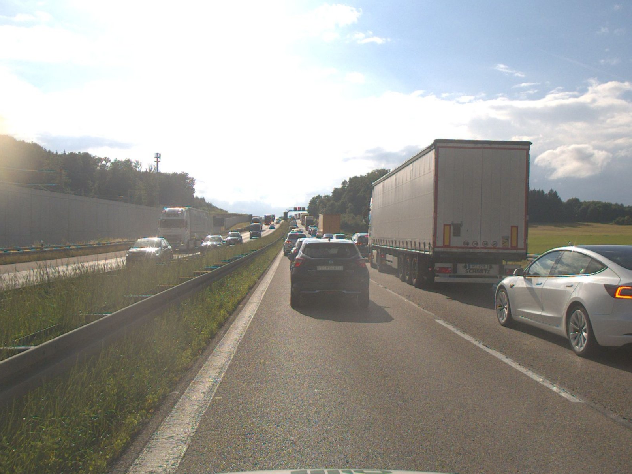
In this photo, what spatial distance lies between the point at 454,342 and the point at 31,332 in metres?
6.11

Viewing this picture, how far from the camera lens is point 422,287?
19503mm

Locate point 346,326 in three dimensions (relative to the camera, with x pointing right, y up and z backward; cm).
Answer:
(53, -146, -1100)

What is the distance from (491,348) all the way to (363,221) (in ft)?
78.7

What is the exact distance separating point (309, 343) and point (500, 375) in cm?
298

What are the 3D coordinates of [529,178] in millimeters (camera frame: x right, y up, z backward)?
(5769, 1503, -17298)

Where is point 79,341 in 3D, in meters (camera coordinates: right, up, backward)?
(-1.95, -0.83, -5.24)

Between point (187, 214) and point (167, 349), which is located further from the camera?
point (187, 214)

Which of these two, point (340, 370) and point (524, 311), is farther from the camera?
point (524, 311)

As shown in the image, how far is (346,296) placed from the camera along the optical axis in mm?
14269

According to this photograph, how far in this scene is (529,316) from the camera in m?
10.5

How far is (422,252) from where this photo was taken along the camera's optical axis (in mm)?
19346

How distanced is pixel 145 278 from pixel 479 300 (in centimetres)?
895

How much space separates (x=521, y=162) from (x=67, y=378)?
47.9ft

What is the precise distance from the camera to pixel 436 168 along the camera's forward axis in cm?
1690

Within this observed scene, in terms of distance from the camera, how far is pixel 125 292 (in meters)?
8.07

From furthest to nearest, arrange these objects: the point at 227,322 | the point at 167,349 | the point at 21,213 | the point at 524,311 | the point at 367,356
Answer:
1. the point at 21,213
2. the point at 227,322
3. the point at 524,311
4. the point at 367,356
5. the point at 167,349

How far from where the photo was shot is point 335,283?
13.5 meters

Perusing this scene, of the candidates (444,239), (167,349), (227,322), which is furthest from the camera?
(444,239)

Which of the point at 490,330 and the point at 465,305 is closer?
the point at 490,330

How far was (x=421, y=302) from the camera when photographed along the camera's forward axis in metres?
15.3

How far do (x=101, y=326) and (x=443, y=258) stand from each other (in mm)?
12489

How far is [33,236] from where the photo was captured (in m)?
60.2
